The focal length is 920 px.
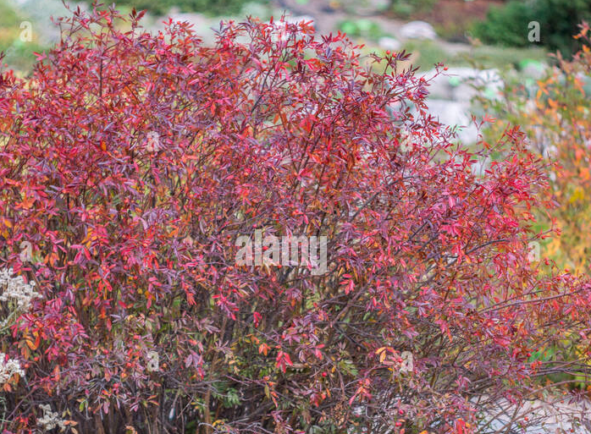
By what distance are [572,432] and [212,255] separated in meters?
1.42

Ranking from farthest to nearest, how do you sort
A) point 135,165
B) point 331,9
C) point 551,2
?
point 331,9 → point 551,2 → point 135,165

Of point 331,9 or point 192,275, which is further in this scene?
point 331,9

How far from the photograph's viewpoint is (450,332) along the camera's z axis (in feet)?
9.85

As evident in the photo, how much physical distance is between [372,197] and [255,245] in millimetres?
407

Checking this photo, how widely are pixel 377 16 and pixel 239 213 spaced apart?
379 inches

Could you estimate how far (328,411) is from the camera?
316 centimetres

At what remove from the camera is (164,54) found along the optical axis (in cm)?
303

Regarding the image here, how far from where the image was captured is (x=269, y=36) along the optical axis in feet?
10.4

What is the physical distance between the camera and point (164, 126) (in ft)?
9.60

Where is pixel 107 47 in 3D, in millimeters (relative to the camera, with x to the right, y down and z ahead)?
(-641, -573, 3178)

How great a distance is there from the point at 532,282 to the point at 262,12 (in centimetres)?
936

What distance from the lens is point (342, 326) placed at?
3.11 metres

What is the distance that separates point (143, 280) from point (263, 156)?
22.0 inches

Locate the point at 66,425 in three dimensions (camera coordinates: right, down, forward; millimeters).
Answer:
(-784, 712, 3095)

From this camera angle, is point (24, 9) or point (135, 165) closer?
point (135, 165)

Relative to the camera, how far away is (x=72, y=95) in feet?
10.4

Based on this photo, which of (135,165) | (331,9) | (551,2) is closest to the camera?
(135,165)

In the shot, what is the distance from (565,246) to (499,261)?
1867 millimetres

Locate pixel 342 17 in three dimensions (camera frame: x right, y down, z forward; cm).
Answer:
(60, -257, 1214)

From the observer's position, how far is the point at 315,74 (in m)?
3.06

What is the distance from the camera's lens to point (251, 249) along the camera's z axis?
9.68ft

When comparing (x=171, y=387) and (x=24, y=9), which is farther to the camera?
(x=24, y=9)
